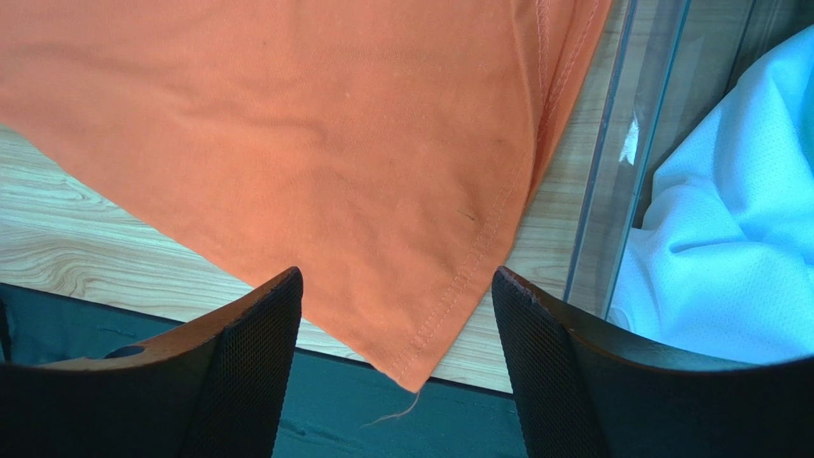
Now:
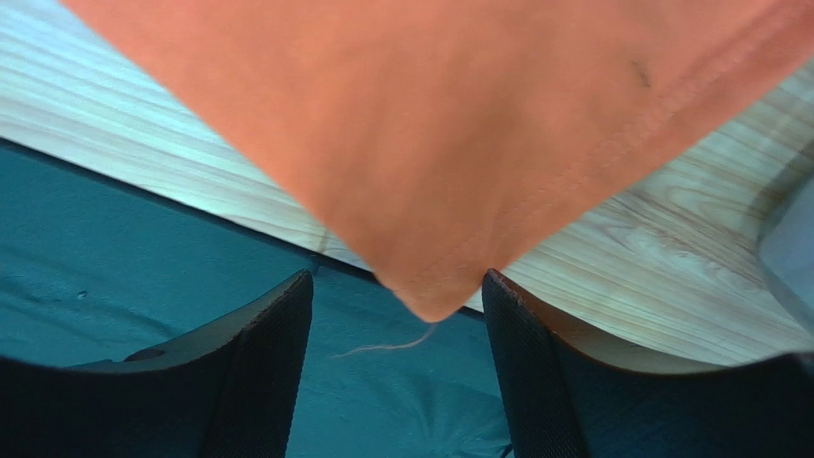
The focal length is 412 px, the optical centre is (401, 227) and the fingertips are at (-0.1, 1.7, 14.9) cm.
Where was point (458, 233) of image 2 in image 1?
[409, 328]
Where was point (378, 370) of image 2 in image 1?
[406, 437]
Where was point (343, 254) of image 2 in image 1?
[354, 356]
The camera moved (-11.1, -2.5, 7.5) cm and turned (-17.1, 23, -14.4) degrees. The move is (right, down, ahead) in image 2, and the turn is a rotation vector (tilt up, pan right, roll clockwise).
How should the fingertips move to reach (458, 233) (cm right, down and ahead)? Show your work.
Match in image 1: (409, 328)
Lens distortion: small
With the camera's turn undone = (409, 328) rotated by (17.1, -23, 14.4) degrees = (226, 183)
Parallax in x = 226 - 458 = -232 px
Pixels from centre = 226 - 401 = -175 px
Depth = (focal length · move right - pixels from centre · move ahead) / parallax = (412 · (-11.1) - (-175) · 7.5) / (-232) = (-4573.2 - (-1312.5)) / (-232) = -3260.7 / (-232) = 14.1 cm
Right of the camera = (x - centre x) · depth / focal length = (458 - 401) · 14.1 / 412 = 2.0 cm
Down from the camera = (y - centre y) · depth / focal length = (233 - 227) · 14.1 / 412 = 0.2 cm
Offset = (right, down, depth) - fingertips = (2.0, 0.2, 14.1) - (-0.1, 1.7, 14.9) = (2.1, -1.5, -0.8) cm
Between the fingers? maybe
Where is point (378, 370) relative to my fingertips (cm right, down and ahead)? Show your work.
Match in image 1: (406, 437)
Lens distortion: small
With the camera's turn undone = (406, 437) rotated by (17.1, -23, 14.4) degrees = (202, 285)
Parallax in x = 202 - 378 = -176 px
Pixels from centre = 202 - 401 = -199 px
Depth = (focal length · move right - pixels from centre · move ahead) / parallax = (412 · (-11.1) - (-199) · 7.5) / (-176) = (-4573.2 - (-1492.5)) / (-176) = -3080.7 / (-176) = 17.5 cm
Right of the camera = (x - centre x) · depth / focal length = (378 - 401) · 17.5 / 412 = -1.0 cm
Down from the camera = (y - centre y) · depth / focal length = (370 - 227) · 17.5 / 412 = 6.1 cm
Offset = (right, down, depth) - fingertips = (-1.0, 6.1, 17.5) - (-0.1, 1.7, 14.9) = (-0.9, 4.4, 2.6) cm
Between the fingers? no
